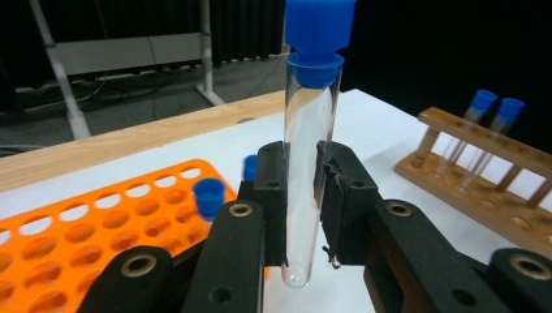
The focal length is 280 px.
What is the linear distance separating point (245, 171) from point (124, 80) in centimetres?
210.2

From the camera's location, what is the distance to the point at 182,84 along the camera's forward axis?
1973mm

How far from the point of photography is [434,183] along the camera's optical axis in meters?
0.333

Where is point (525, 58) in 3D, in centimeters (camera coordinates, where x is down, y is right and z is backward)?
(-25.5, 64.2, -72.3)

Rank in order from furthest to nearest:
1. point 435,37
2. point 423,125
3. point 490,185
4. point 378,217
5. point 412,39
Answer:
point 412,39 → point 435,37 → point 423,125 → point 490,185 → point 378,217

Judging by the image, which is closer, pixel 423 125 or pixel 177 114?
pixel 423 125

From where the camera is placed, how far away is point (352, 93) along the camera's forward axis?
22.01 inches

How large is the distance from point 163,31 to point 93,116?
29.02 inches

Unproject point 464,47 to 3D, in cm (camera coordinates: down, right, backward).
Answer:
(-32.6, 56.1, -83.6)

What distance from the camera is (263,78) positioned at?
86.46 inches

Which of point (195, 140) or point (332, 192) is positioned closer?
point (332, 192)

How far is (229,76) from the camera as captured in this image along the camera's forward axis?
85.55 inches

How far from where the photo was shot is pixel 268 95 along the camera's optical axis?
55.7 cm

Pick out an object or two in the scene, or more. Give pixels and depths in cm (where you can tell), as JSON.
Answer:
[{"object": "wooden rack", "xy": [482, 189], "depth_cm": 33.1}, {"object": "clear test tube", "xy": [305, 163]}]

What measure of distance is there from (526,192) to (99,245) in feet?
1.521

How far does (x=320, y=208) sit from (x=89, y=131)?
5.253 ft

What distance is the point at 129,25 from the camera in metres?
1.692

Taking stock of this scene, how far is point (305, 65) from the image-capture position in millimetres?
60
